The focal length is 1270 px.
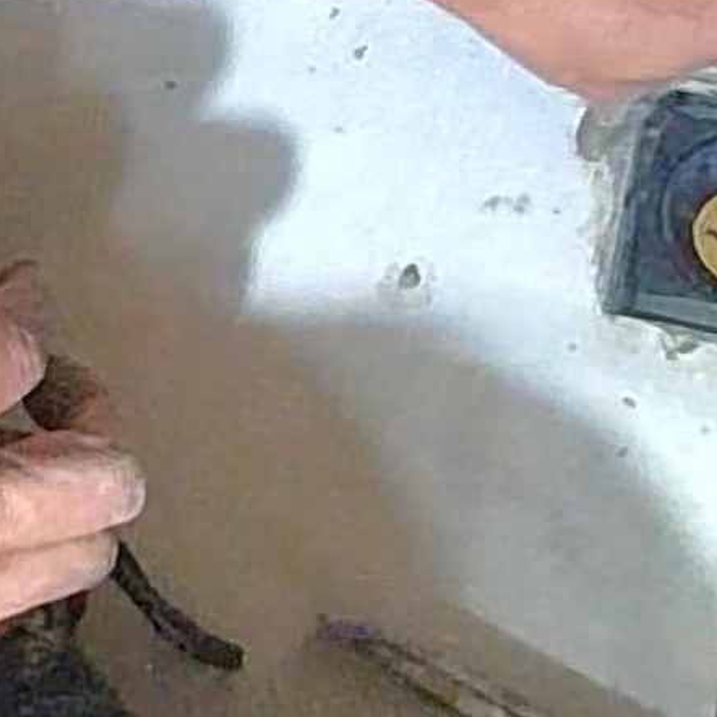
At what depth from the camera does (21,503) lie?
30.5 cm

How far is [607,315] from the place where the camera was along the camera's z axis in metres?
0.456

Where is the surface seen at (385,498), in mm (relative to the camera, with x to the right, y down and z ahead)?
(9, 46, 432)

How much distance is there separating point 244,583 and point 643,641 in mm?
128

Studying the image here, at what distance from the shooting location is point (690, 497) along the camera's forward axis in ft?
1.420

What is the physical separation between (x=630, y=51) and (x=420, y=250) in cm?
10.6

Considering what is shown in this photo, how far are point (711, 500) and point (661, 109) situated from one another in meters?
0.153

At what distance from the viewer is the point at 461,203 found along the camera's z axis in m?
0.468

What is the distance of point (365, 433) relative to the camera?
440mm

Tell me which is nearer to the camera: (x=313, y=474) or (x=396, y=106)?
(x=313, y=474)

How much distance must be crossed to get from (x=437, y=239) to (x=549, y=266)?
4.2 centimetres

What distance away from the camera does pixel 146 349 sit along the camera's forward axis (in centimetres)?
44.5

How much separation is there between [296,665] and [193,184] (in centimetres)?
17.6

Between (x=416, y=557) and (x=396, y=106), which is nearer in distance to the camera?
(x=416, y=557)

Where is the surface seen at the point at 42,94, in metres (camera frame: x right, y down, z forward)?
(-0.122, -0.102, 0.482)

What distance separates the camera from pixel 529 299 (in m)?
0.456

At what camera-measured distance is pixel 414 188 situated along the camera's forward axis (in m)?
0.470

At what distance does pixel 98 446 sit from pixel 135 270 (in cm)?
15.0

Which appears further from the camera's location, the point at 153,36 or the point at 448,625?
the point at 153,36

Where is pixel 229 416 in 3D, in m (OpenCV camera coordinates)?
(-0.044, 0.019, 0.438)

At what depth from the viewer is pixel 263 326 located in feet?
1.482
